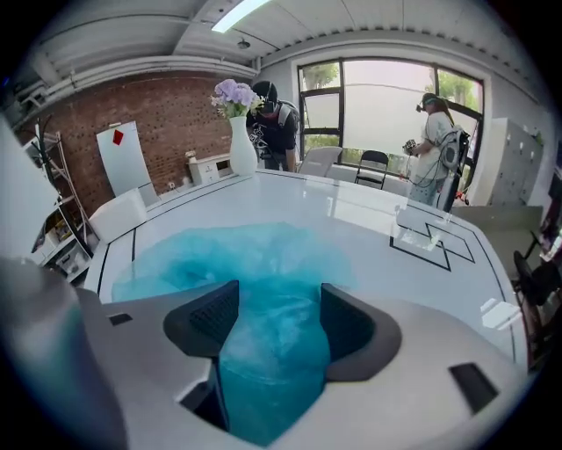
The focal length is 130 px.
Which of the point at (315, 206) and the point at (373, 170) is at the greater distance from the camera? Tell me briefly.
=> The point at (373, 170) is the farther one.
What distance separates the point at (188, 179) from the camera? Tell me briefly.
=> It's 227 centimetres away.
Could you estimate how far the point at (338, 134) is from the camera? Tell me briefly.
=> 229 centimetres from the camera.
